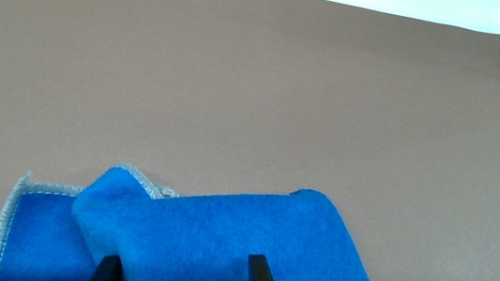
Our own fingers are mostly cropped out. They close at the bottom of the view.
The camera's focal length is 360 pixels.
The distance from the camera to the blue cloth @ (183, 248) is 158 millimetres.
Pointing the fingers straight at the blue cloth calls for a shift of 1 millimetre left and 12 millimetres up.
